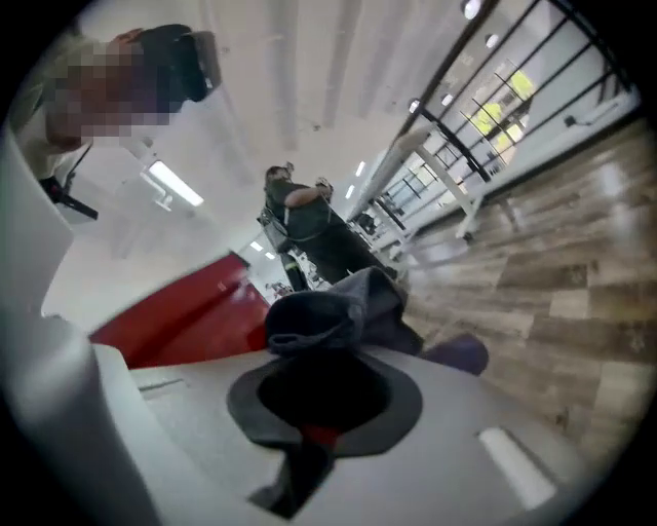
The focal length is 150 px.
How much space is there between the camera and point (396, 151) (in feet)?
3.12

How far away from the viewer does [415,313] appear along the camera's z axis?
0.74m

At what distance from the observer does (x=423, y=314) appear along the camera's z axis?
67.4 centimetres

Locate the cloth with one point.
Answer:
[329, 308]

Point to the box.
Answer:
[175, 313]
